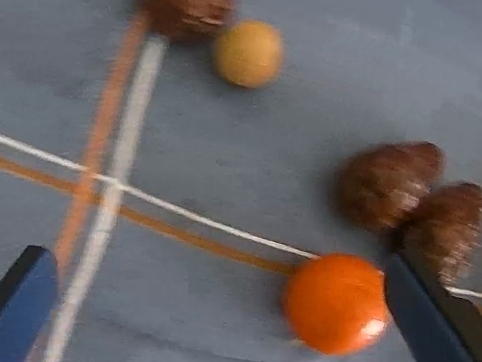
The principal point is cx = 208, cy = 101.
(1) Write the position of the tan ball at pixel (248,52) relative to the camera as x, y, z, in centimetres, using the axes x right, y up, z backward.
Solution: (1.1, 2.4, -15.0)
